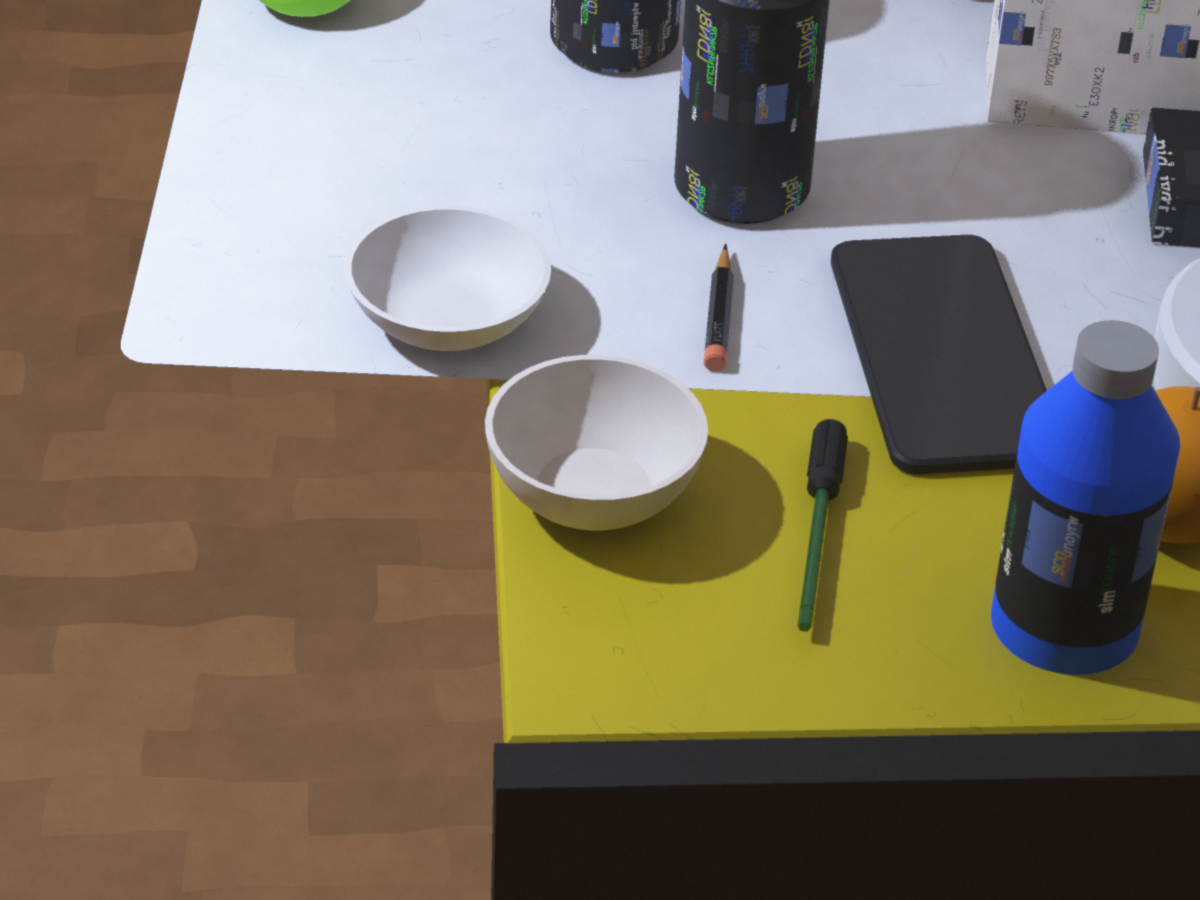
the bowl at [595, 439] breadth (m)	0.09
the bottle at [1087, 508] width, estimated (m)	0.06
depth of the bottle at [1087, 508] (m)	1.12
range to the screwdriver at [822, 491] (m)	1.24
